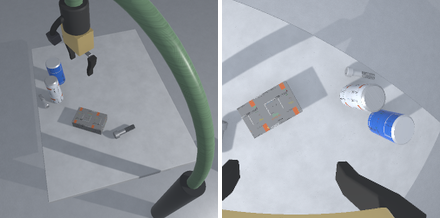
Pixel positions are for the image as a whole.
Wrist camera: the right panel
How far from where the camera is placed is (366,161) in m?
0.503

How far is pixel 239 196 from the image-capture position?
0.418 metres

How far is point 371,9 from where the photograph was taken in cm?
119.4

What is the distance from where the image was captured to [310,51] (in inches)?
16.99

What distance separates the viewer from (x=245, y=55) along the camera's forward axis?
39.1cm

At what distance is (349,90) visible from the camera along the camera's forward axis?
1.332ft

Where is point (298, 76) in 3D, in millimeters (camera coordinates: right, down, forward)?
(-75, -77, 430)

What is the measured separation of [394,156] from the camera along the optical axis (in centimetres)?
52.8

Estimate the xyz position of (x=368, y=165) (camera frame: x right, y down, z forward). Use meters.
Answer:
(0.111, 0.157, 0.506)

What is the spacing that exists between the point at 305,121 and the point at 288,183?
17.3 centimetres

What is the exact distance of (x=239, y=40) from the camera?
38.2 cm
